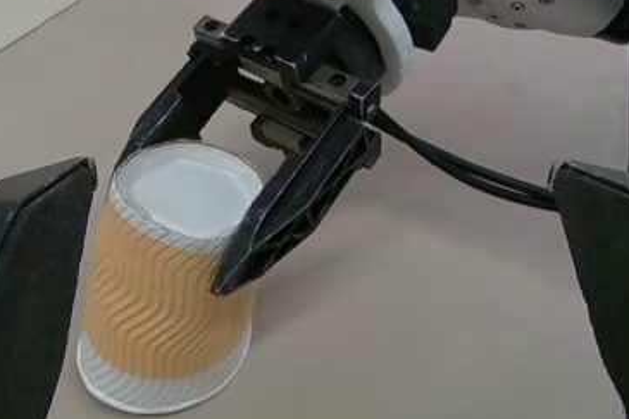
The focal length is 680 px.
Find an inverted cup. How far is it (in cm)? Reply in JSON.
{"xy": [169, 281], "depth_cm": 22.3}
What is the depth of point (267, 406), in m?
0.263
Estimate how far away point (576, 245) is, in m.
0.095
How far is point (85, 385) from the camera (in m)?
0.263
